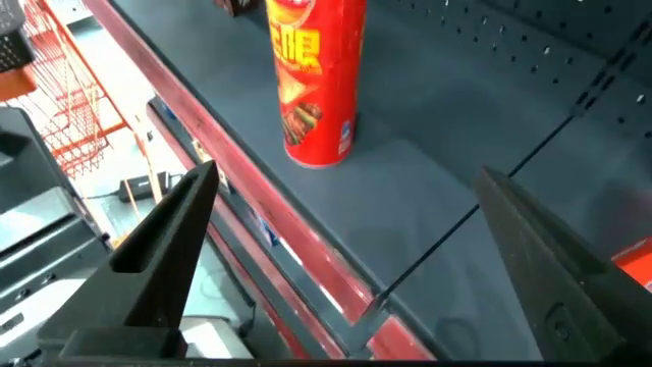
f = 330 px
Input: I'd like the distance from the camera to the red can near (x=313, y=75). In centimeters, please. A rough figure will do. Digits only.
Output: 22
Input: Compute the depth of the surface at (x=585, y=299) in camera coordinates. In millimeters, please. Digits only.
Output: 70
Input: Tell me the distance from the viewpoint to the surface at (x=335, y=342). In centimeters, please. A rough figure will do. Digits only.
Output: 62
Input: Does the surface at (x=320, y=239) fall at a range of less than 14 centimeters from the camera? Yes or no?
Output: no
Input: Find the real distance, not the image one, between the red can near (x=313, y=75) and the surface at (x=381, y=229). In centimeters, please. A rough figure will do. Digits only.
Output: 14
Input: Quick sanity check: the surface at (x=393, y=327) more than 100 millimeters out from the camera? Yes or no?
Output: yes
